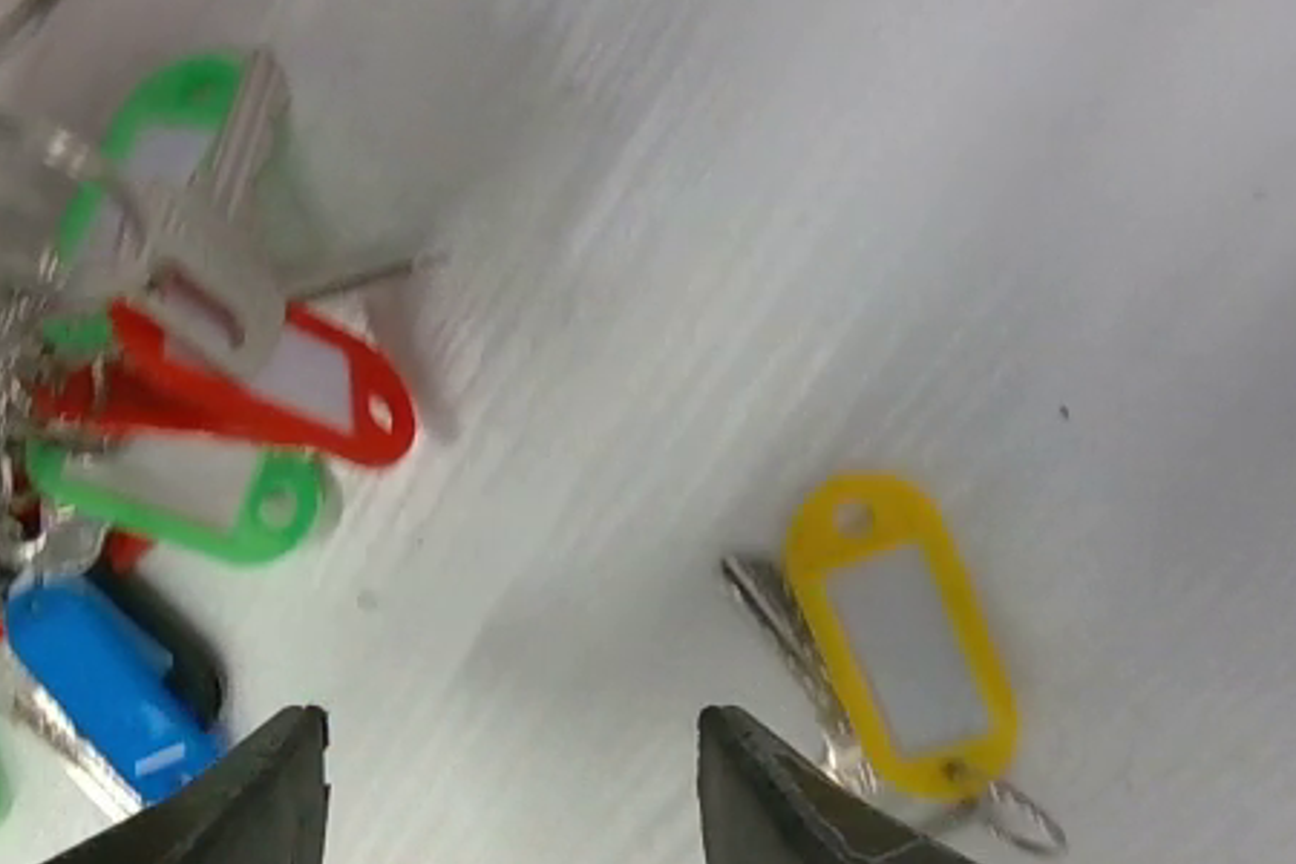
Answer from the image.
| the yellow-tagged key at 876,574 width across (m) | 0.02 |
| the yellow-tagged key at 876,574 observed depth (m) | 0.16 |
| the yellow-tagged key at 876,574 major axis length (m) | 0.05 |
